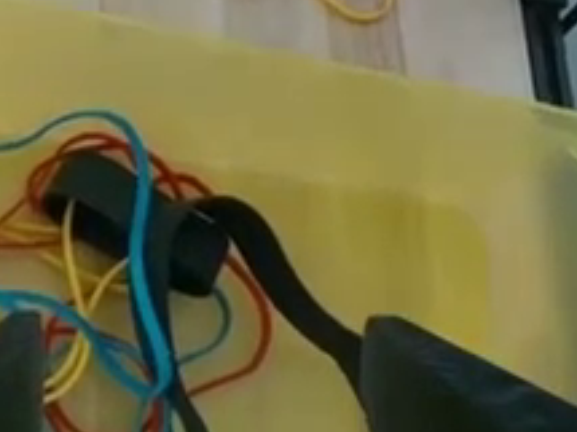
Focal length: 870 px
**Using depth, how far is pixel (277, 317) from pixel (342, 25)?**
11.9 centimeters

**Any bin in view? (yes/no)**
yes

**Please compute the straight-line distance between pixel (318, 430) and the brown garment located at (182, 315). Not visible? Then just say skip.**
skip

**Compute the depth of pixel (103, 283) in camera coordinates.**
25.2 centimeters

